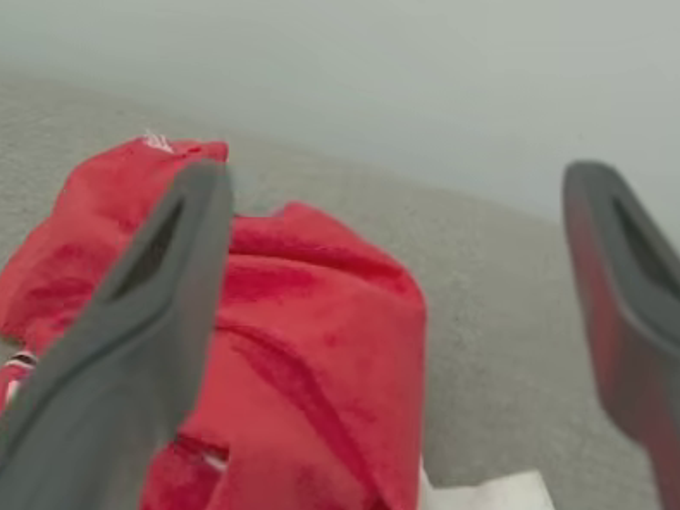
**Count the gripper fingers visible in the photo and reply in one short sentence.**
Two gripper fingers are visible.

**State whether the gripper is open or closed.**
The gripper is open, with a wide gap between its fingers.

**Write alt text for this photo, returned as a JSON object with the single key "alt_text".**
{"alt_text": "Crumpled red fabric lying on a grey surface, seen between two dark grey gripper fingers, with a bit of white material at the bottom edge."}

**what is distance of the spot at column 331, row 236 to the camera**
Roughly 260 mm.

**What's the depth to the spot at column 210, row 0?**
Roughly 590 mm.

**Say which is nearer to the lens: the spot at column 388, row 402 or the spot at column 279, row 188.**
The spot at column 388, row 402.

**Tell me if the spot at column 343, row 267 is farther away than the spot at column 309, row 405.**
Yes.

